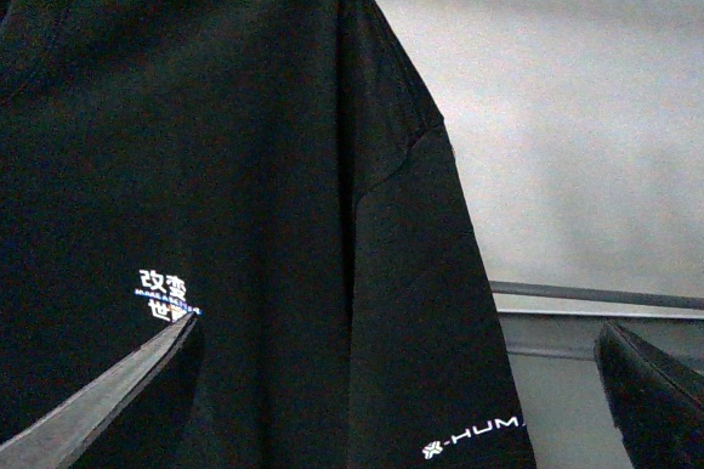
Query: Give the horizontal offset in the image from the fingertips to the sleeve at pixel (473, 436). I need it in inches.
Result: 2.5 in right
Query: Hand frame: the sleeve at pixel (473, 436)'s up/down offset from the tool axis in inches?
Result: 6.7 in down
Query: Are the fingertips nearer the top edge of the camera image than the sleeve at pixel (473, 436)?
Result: Yes
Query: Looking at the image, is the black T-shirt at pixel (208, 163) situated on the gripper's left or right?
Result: Left
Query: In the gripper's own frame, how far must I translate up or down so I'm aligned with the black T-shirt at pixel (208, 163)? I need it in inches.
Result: 0.8 in down
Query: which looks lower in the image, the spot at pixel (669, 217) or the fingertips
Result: The fingertips
